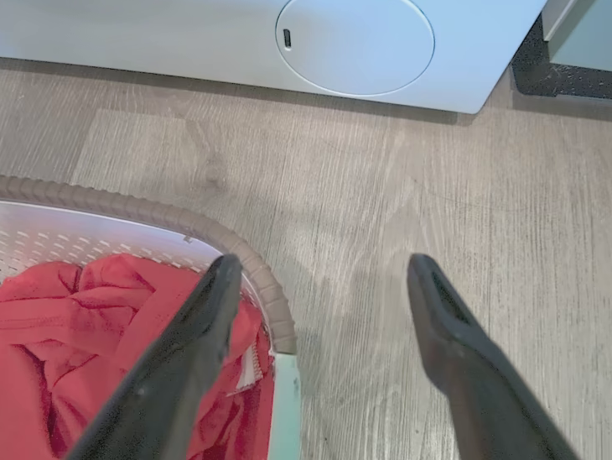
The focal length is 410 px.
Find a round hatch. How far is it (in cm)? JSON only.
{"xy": [353, 37], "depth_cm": 27.7}
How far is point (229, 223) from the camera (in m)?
0.34
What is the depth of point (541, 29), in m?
0.28
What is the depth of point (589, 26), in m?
0.26
